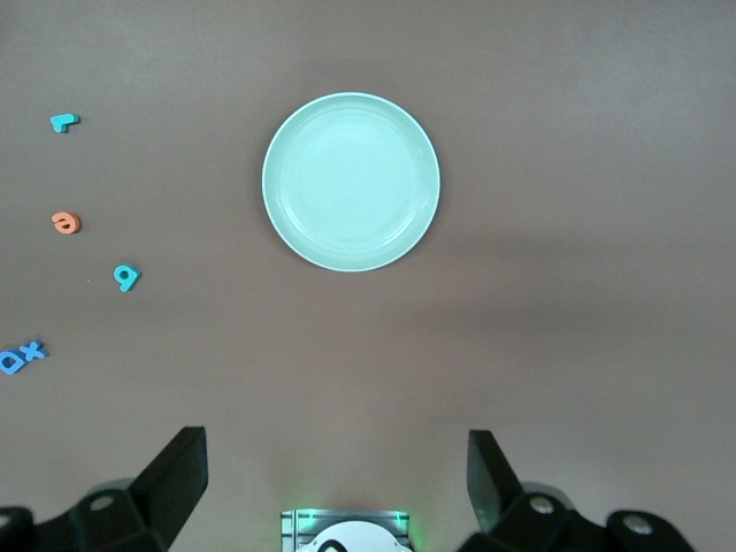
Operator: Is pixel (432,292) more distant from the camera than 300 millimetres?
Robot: Yep
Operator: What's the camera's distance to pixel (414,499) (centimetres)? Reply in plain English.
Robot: Pixel (414,499) lies at roughly 67.4 centimetres from the camera.
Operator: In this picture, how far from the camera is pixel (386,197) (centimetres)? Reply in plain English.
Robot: The range from the camera to pixel (386,197) is 52.2 centimetres.
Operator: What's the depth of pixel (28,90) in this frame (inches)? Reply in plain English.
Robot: Pixel (28,90) is at a depth of 18.8 inches.
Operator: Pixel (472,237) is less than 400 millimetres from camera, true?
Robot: Nope
